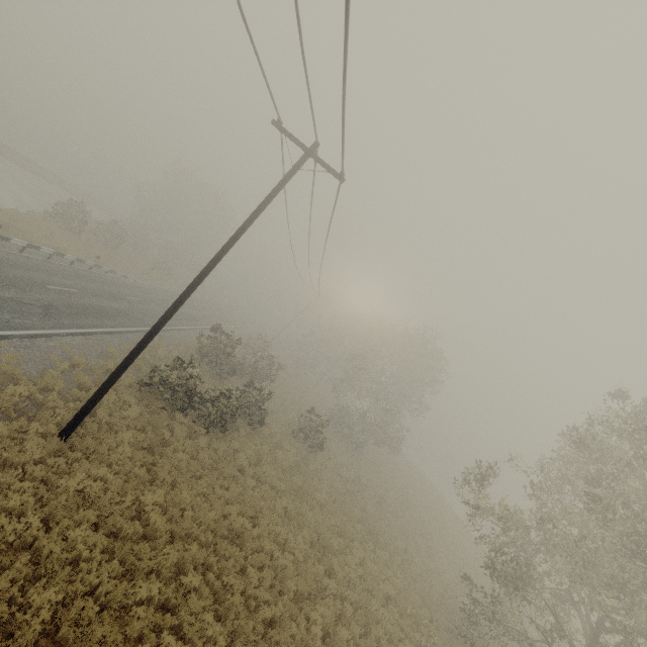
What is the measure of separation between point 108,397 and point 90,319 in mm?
7519

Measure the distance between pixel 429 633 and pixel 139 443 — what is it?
47.0 ft

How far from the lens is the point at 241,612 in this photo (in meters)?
8.90

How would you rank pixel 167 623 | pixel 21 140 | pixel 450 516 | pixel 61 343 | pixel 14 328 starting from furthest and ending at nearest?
pixel 21 140 > pixel 450 516 > pixel 61 343 > pixel 14 328 > pixel 167 623

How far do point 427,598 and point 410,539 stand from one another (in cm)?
534

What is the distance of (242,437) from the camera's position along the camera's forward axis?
17.5 metres

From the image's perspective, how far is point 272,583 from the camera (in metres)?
11.0

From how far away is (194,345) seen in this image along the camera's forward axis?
27.6 m

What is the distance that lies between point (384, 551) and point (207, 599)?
12.3 m

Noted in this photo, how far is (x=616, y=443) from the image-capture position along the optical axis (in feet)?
38.9

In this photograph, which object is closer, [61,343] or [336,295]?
[61,343]

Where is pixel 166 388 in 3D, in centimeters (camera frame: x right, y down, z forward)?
(-760, 315, 1565)

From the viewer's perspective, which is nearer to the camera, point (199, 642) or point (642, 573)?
point (199, 642)

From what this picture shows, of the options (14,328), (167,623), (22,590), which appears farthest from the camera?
(14,328)

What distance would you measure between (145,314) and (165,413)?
12.7 m

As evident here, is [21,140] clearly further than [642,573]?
Yes

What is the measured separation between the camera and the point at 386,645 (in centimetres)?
1211

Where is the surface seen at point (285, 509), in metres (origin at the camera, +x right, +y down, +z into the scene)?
(-1.84, 9.01, 15.71)

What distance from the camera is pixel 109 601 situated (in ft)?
24.1

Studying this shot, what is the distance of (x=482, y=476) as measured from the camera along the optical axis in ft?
49.3

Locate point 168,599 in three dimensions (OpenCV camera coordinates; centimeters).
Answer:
(-393, 700, 819)
